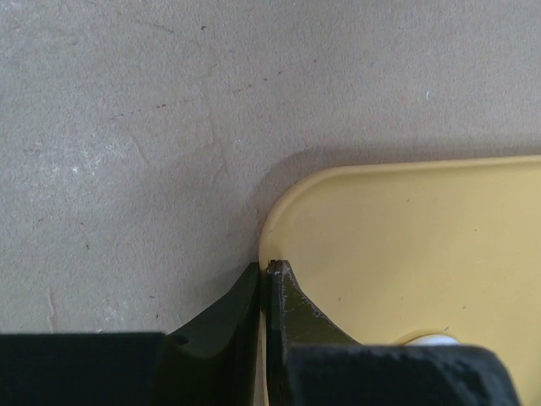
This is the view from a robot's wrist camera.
Q: Tell me how far it is between the spot at x=109, y=184 and the spot at x=424, y=148. Use m. Tell me briefly.
A: Approximately 0.129 metres.
Q: what depth is the spot at x=104, y=296 at
Use m. Tell me briefly.
A: 0.141 metres or so.
Q: Work out how far the spot at x=109, y=184 is from the camera's viewpoint. Use m. Tell me briefly.
A: Roughly 0.132 metres.
Q: What's the distance from my viewpoint to the spot at x=379, y=173, in m? Tell me briefly.
A: About 0.153 metres.
